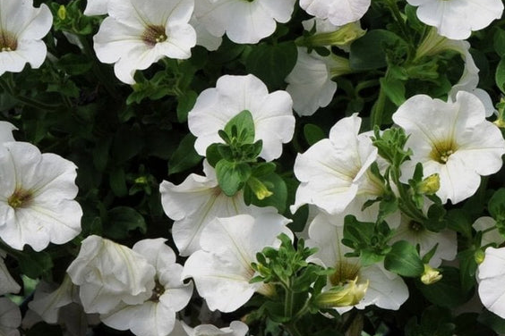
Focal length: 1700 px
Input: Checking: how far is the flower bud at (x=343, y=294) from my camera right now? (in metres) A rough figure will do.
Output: The camera is 0.88 m from the flower bud at (x=343, y=294).
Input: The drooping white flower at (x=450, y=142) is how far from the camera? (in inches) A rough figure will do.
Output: About 36 in.
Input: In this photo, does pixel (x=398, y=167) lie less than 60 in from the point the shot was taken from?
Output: yep
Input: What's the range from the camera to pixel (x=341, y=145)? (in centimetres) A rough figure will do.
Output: 90 cm, roughly.
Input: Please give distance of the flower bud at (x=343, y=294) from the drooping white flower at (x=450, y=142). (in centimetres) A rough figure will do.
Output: Approximately 10 cm.
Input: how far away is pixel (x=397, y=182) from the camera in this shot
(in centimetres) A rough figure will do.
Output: That's 89 cm.
